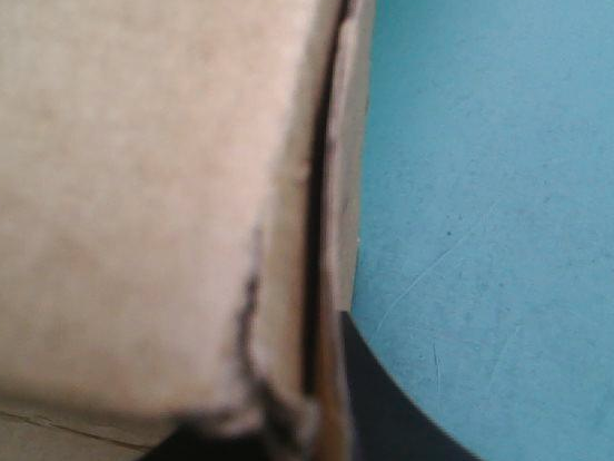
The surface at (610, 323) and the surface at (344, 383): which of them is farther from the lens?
The surface at (610, 323)
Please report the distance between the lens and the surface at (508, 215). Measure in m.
0.254 m
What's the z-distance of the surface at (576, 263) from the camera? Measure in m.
0.243 m
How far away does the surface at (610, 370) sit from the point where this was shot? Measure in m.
0.227 m
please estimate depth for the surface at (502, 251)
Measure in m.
0.249 m
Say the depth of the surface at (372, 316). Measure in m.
0.245 m
